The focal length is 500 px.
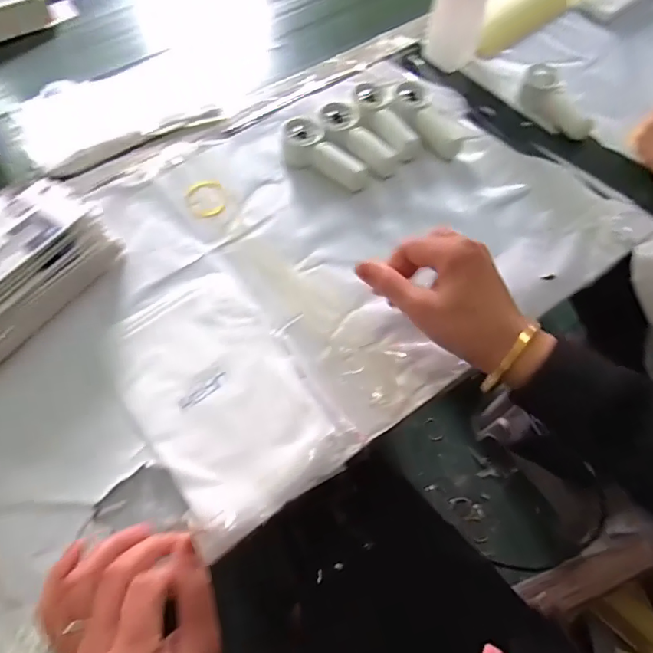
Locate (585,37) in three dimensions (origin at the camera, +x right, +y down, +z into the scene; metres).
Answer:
(0.359, -0.400, 0.685)

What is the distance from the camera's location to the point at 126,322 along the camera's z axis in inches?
18.62

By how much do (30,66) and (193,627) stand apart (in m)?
0.834

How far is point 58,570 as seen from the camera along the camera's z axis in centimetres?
30.9

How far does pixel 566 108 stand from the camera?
1.914 feet

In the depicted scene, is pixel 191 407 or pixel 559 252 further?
pixel 559 252

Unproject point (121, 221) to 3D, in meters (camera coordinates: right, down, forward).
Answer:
(-0.220, -0.113, 0.531)

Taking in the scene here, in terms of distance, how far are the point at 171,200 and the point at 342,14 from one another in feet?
2.023

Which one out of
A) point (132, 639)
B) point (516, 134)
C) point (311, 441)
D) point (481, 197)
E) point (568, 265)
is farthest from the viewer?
point (516, 134)

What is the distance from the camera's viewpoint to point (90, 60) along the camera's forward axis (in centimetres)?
81.3

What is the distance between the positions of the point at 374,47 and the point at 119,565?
675 mm

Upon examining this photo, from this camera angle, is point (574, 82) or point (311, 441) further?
point (574, 82)

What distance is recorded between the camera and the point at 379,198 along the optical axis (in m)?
0.546

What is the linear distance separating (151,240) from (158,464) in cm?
23.8

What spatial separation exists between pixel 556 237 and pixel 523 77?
236 millimetres

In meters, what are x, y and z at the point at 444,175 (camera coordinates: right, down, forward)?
(0.135, -0.173, 0.567)

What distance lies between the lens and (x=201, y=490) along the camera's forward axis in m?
0.389

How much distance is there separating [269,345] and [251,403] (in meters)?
0.058

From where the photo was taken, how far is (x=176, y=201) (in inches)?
21.50

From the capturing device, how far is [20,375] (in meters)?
0.450

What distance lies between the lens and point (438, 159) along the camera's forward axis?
57.7cm

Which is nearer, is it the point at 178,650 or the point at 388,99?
the point at 178,650

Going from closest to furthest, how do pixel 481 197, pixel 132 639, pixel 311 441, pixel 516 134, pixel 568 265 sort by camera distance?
pixel 132 639 < pixel 311 441 < pixel 568 265 < pixel 481 197 < pixel 516 134
